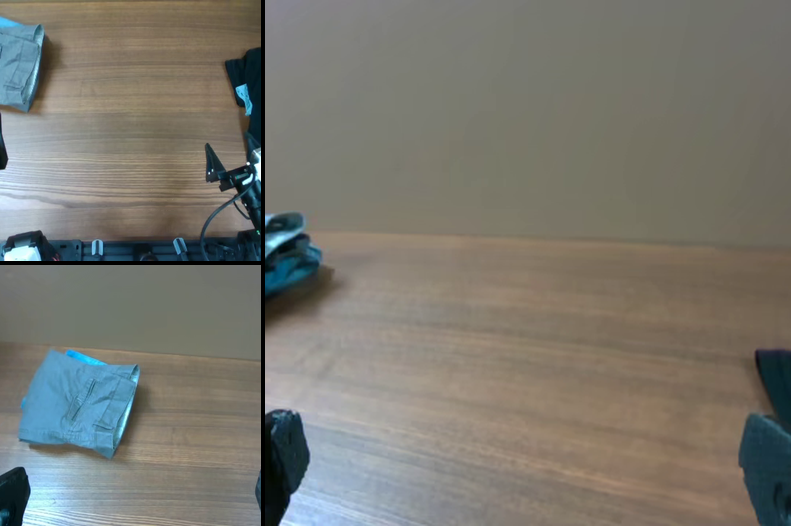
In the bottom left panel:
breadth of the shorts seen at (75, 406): 9.8 in
